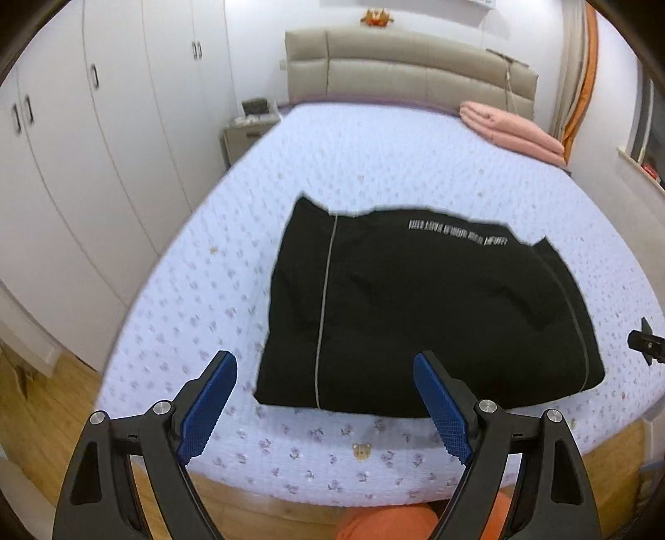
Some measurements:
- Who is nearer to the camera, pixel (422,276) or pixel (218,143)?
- Pixel (422,276).
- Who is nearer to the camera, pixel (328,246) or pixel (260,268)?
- Pixel (328,246).
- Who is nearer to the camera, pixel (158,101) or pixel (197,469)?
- Pixel (197,469).
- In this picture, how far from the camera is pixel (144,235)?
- Approximately 43.4 inches.
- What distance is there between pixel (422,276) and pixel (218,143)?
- Approximately 76.7 inches.
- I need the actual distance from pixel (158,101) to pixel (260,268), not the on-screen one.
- Approximately 53.7 inches.
